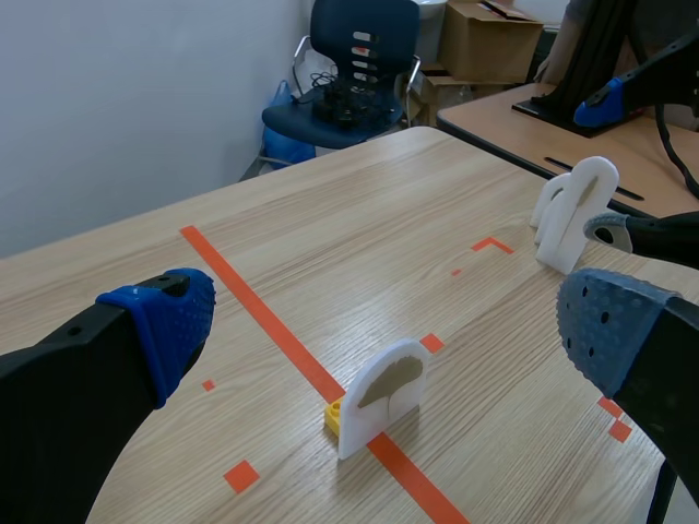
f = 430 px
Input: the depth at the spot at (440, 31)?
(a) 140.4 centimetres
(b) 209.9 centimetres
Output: b
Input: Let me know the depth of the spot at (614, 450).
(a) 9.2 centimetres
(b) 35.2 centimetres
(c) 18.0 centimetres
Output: b
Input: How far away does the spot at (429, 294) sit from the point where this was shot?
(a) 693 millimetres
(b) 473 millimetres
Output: b
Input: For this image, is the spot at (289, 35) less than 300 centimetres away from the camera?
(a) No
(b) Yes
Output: b
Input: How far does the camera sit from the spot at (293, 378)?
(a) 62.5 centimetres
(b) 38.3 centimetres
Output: b
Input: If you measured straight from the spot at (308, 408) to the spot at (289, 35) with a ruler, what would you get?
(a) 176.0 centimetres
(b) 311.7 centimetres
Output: a
